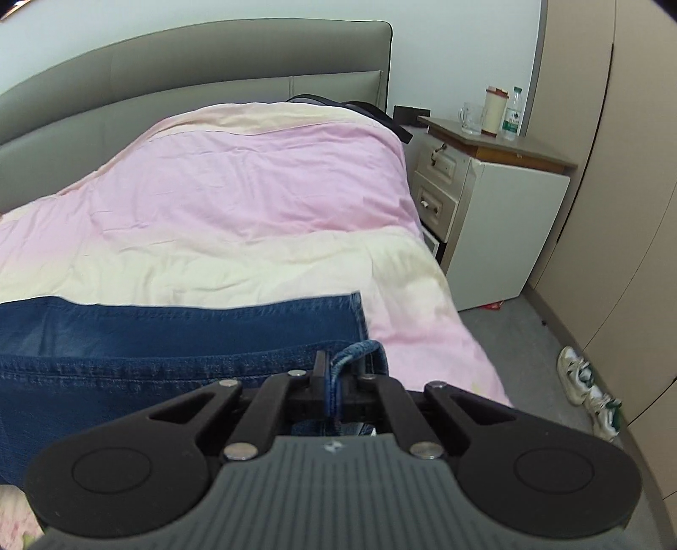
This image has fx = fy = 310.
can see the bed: Y.
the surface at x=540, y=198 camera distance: 1079 mm.
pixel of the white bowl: Not in the image.
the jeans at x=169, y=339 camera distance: 394 mm.
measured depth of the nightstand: 985 mm.
